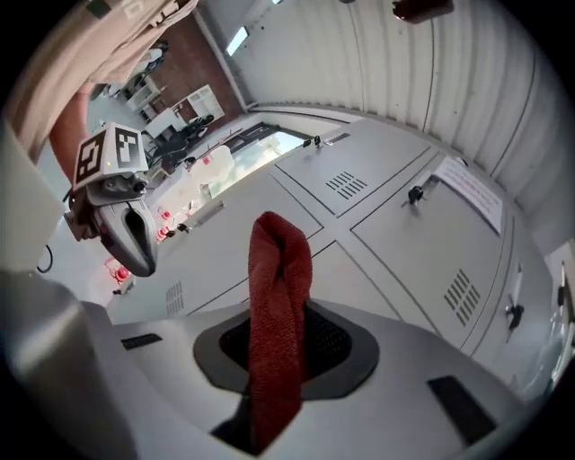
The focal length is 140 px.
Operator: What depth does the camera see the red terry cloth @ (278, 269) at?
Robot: 9.6 centimeters
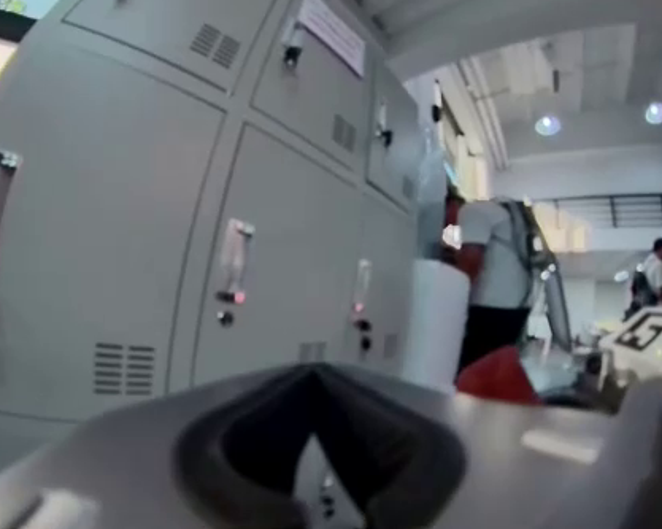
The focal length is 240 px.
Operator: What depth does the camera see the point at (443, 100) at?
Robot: 422.1 centimeters
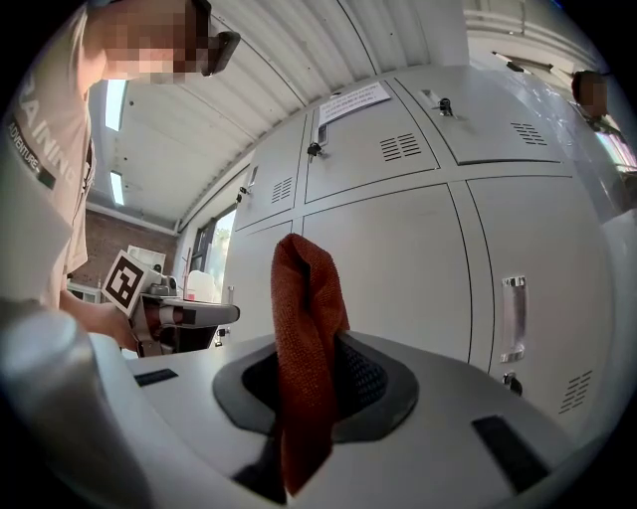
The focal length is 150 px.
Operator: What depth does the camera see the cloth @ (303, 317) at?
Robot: 8.9 centimeters
